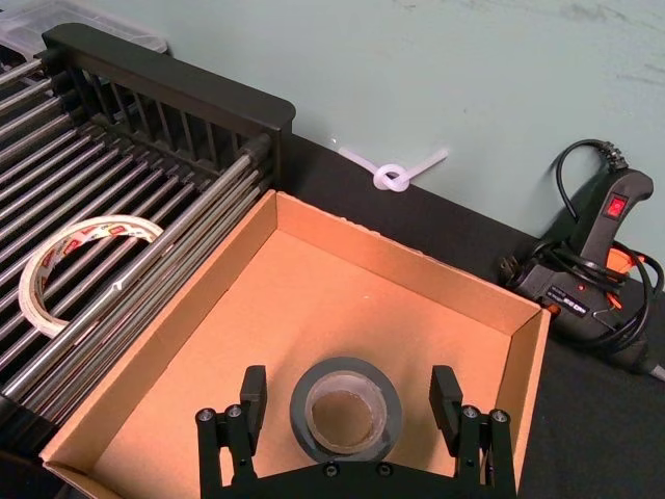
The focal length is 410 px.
Q: camera to the silver tape at (347, 410) distance pls
A: 0.240 m
Q: Need depth of the brown box at (291, 301) from the camera.
A: 0.280 m
Q: So how far away from us is the black box at (177, 74) in this picture?
A: 0.282 m
Q: The white tape at (88, 265) — depth?
A: 0.283 m
Q: Which one's further back, point (132, 204) or point (42, 265)?
A: Point (132, 204)
Q: How far does the camera sit from point (47, 396)?
A: 0.177 m
